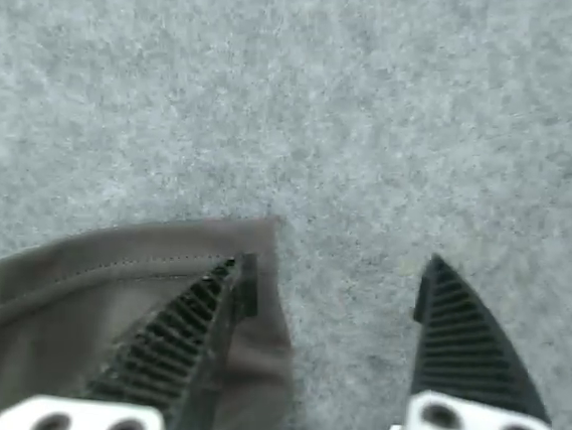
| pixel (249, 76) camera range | 14.8cm |
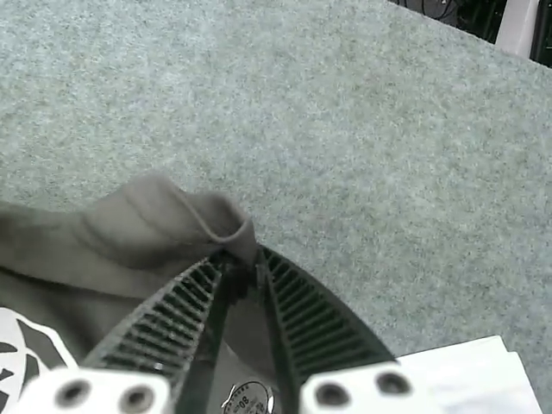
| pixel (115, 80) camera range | 25.2cm |
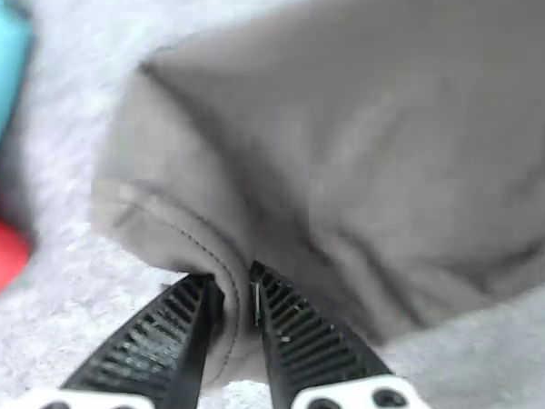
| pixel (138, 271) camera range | 19.7cm |
